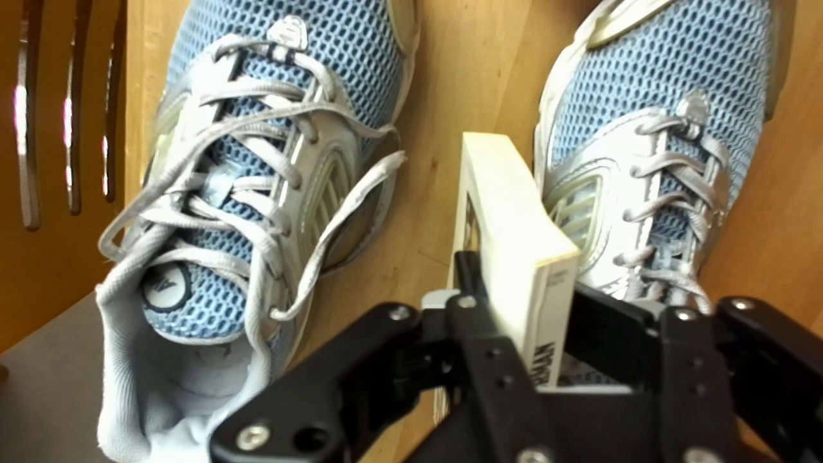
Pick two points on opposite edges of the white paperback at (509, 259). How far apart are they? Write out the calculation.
Actual size: about 2.5 cm
Edges: (483, 276), (558, 229)
Size in the image = sqrt((558 - 483)^2 + (276 - 229)^2) = 89 px
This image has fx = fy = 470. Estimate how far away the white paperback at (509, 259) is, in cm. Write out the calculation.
Depth = focal length * actual size / size in the image = 470 * 2.5 / 89 = 13.2 cm
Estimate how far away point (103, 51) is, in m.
0.41
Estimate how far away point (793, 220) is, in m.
0.28
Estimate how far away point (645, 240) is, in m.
0.19
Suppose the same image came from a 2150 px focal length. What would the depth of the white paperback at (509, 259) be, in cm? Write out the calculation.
Depth = focal length * actual size / size in the image = 2150 * 2.5 / 89 = 60.4 cm
